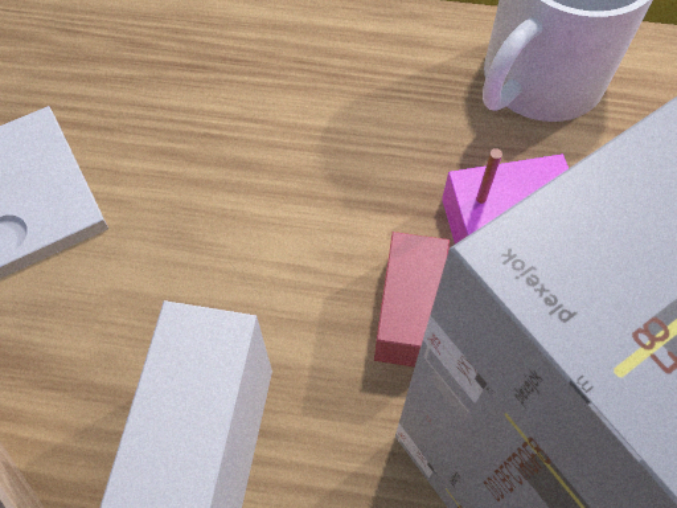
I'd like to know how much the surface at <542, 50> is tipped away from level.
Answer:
90 degrees
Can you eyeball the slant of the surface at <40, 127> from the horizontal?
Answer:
0 degrees
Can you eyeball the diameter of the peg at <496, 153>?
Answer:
0.006 m
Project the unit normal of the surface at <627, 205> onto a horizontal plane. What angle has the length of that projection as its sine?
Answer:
0 degrees
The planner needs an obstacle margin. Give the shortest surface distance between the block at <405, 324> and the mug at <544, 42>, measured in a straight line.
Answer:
0.086 m
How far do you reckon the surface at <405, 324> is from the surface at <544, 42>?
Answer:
0.171 m
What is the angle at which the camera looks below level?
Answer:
63 degrees
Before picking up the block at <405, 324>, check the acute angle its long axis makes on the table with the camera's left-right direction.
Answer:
81 degrees
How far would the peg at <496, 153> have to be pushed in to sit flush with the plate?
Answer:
0.041 m
